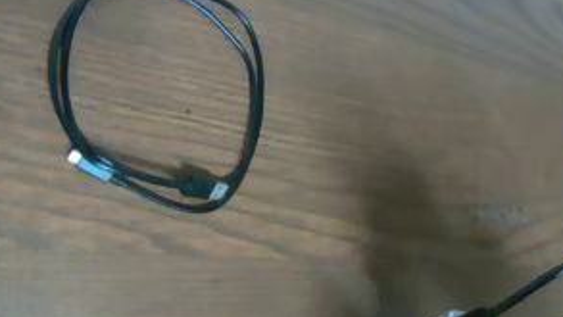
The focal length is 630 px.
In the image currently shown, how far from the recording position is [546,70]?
2.190 ft

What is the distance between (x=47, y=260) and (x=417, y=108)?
0.335m

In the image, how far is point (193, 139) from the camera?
418 millimetres

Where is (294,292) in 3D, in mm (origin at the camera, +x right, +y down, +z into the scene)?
(9, 97, 446)

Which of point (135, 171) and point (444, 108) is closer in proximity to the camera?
point (135, 171)

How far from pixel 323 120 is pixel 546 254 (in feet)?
0.970

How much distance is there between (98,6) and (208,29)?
0.078m

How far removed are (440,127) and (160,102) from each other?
0.876 ft

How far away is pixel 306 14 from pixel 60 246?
0.257 meters

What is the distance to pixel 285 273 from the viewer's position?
17.48 inches

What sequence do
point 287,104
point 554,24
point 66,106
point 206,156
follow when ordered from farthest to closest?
point 554,24 > point 287,104 > point 206,156 > point 66,106

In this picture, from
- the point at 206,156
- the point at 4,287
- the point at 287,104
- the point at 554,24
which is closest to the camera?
the point at 4,287

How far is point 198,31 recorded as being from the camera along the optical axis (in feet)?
1.424

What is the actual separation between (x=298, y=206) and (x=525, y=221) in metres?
0.272

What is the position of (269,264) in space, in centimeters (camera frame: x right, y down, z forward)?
(-0.8, 7.5, 43.8)

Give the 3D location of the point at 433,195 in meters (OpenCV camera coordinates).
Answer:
(0.130, 0.032, 0.543)

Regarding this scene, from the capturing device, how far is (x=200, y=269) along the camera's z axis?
16.00 inches

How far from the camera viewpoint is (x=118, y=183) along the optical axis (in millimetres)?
381

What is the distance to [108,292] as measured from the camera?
369 mm

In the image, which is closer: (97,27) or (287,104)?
(97,27)

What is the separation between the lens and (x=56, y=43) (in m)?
0.374

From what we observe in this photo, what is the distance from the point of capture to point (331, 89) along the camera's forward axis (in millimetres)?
494

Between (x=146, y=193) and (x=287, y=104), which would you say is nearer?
(x=146, y=193)
